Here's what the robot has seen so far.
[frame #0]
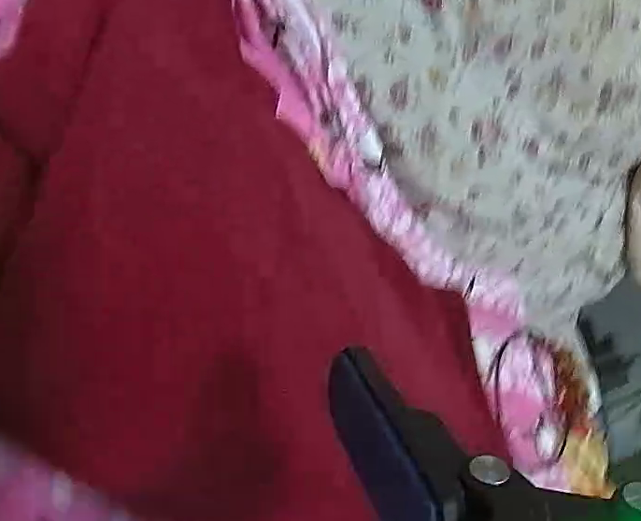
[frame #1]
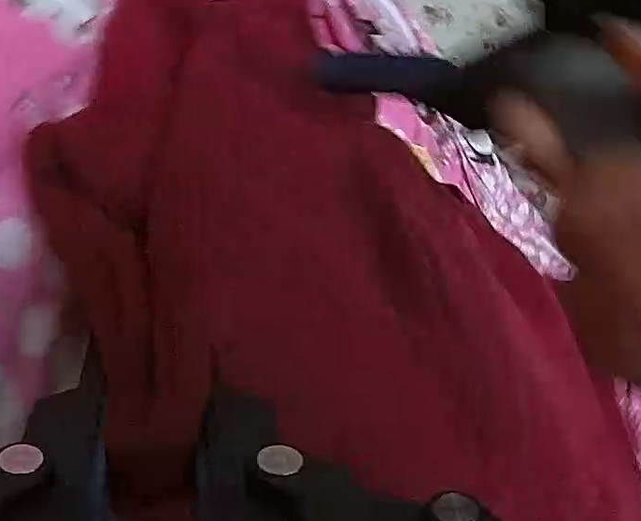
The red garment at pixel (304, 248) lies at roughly 16.5 centimetres from the camera.
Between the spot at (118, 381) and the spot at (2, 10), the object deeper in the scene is the spot at (2, 10).
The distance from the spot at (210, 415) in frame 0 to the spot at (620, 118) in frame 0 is 75.9 centimetres.
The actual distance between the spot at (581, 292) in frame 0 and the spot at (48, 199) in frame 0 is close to 93.5 centimetres.
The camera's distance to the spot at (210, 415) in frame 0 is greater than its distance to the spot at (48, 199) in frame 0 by 2.6 centimetres.
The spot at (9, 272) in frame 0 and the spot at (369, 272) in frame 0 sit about 23.7 centimetres from each other.
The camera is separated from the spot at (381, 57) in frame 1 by 22.3 centimetres.
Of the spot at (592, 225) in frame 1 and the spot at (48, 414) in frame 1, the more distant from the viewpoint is the spot at (592, 225) in frame 1.
